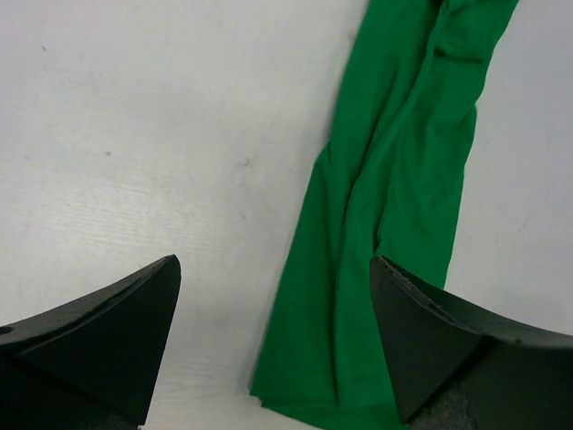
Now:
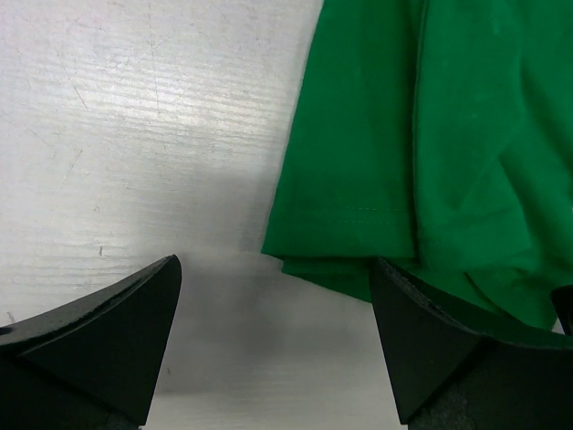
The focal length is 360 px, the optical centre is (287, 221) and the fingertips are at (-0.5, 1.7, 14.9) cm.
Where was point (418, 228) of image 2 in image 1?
[337, 383]
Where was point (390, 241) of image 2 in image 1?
[322, 390]
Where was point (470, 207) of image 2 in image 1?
[363, 370]
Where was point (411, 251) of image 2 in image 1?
[334, 396]
